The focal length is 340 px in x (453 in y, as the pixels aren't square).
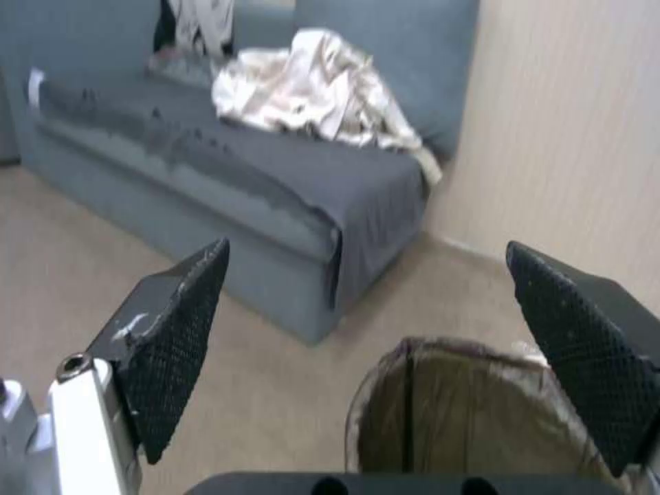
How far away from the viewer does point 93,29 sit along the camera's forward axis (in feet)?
4.12

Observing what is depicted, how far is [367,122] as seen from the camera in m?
0.98

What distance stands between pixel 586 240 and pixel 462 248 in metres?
0.38

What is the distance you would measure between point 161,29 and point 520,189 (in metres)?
1.52

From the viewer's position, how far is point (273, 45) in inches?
49.81

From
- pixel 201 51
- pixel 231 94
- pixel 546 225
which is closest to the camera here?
pixel 231 94

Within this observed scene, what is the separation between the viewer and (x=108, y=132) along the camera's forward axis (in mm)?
912

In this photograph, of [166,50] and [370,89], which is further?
[166,50]

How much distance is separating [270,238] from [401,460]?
16.68 inches

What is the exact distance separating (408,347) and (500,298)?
798mm

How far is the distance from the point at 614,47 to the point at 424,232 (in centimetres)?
69.0

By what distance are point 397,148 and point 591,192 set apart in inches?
25.04

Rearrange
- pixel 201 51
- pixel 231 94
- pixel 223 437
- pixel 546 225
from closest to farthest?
pixel 223 437 < pixel 231 94 < pixel 546 225 < pixel 201 51

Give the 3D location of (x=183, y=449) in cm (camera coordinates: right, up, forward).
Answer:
(-22.7, -22.9, 52.1)

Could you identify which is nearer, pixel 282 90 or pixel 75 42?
pixel 282 90

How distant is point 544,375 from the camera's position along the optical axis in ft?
1.11

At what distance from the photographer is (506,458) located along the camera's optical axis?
1.186ft

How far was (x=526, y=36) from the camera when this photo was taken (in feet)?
3.40

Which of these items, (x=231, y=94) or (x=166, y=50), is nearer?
(x=231, y=94)

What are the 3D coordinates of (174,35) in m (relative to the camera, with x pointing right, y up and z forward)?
(-0.671, 0.706, 1.445)

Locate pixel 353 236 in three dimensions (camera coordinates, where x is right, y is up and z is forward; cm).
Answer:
(4.7, 2.3, 64.5)

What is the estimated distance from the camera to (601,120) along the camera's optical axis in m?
1.00

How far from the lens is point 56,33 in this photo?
1175 mm
